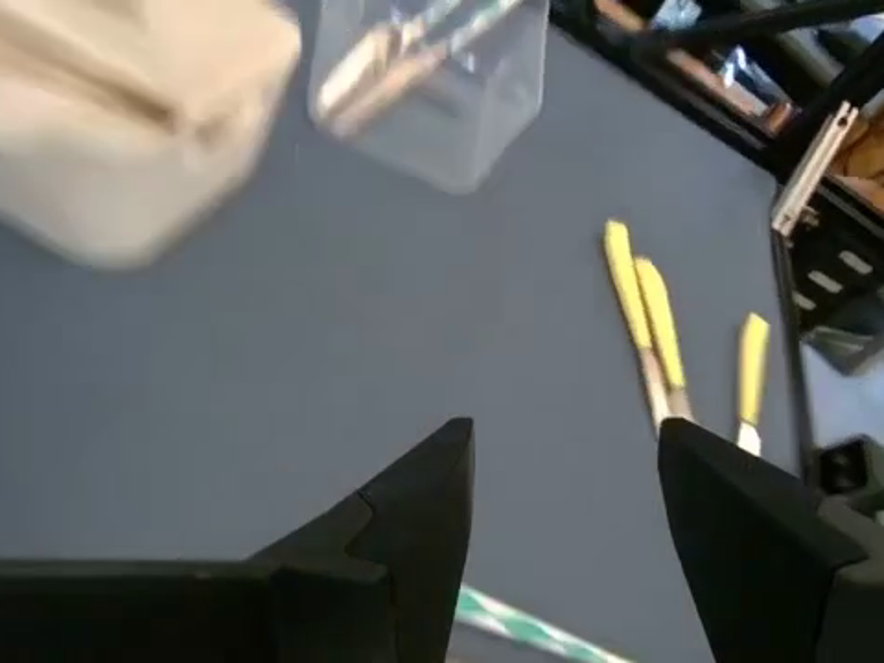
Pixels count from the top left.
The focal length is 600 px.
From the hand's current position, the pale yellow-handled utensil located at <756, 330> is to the right.
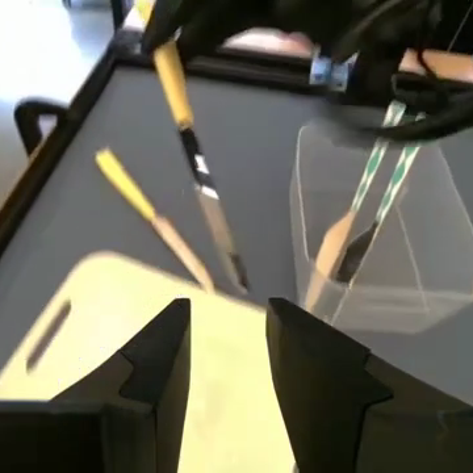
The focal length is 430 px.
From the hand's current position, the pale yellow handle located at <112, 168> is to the left.
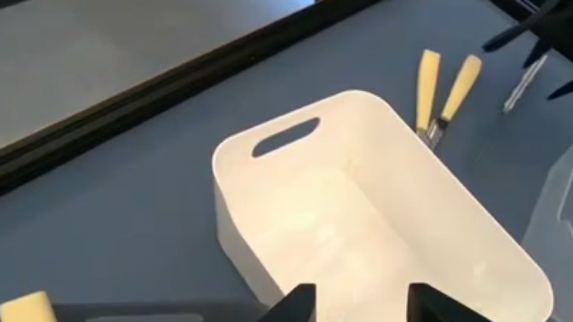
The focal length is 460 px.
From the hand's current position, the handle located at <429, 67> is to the right.
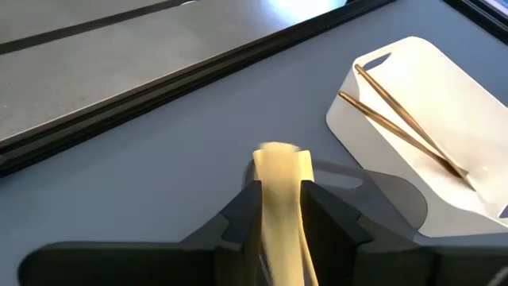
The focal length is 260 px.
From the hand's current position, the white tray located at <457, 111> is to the right.
